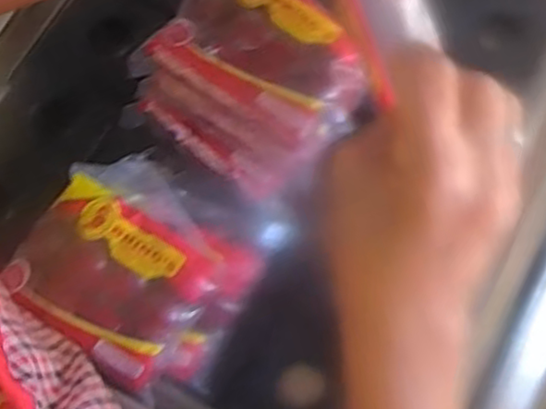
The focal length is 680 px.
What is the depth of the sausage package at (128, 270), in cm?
48.1
